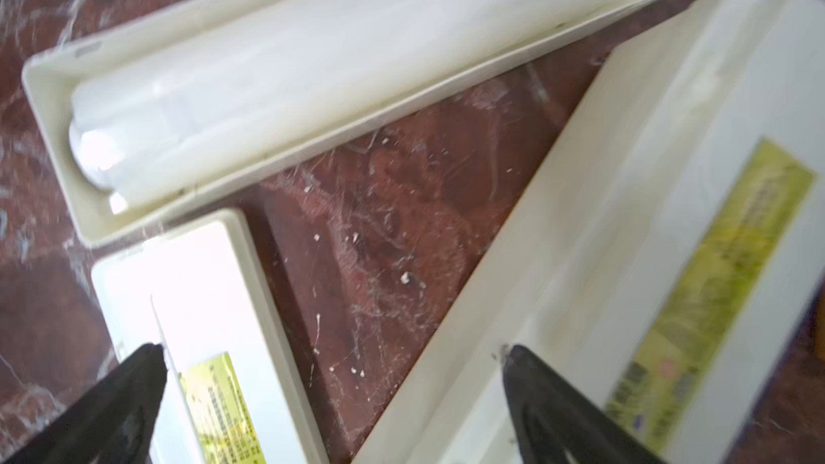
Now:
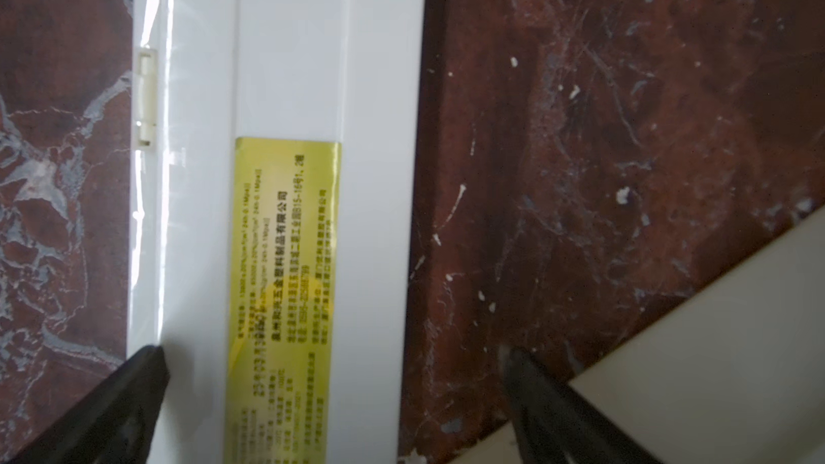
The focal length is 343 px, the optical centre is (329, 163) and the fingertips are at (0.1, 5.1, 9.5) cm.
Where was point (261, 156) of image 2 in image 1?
[193, 376]
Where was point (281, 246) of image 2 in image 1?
[219, 414]
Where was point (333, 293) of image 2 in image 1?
[252, 425]
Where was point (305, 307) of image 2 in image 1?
[243, 438]
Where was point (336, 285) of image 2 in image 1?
[254, 421]
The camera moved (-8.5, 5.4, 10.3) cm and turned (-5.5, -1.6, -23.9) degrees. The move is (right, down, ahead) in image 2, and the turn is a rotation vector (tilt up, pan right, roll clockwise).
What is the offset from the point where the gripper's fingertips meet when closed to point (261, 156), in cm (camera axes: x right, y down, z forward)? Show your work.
In image 1: (193, 376)
Lens distortion: small, but non-square pixels can throw off triangulation
Estimated depth ≈ 9.6 cm
Right of the camera = (x - centre x) · depth / focal length = (261 - 329) · 9.6 / 343 = -1.9 cm
Down from the camera = (y - centre y) · depth / focal length = (156 - 163) · 9.6 / 343 = -0.2 cm
From the fingertips = (right, down, depth) - fingertips = (-1.9, -0.2, 9.6) - (0.1, 5.1, 9.5) = (-2.0, -5.3, 0.1) cm
If I closed now, would that point be between the fingertips? no
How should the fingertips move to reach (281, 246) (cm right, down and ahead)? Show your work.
In image 1: (219, 414)
Lens distortion: small
Without the rotation = (219, 414) rotated by (5.5, 1.6, 23.9) degrees = (155, 307)
Shift in x = 155 - 281 = -126 px
Pixels from centre = 155 - 329 = -174 px
Depth = (focal length · move right - pixels from centre · move ahead) / shift = (343 · (-8.5) - (-174) · 10.3) / (-126) = (-2915.5 - (-1792.2)) / (-126) = -1123.3 / (-126) = 8.9 cm
Right of the camera ≈ -1.3 cm
Down from the camera ≈ 2.0 cm
From the fingertips = (right, down, depth) - fingertips = (-1.3, 2.0, 8.9) - (0.1, 5.1, 9.5) = (-1.4, -3.1, -0.6) cm
If I closed now, would that point be between the fingertips? no
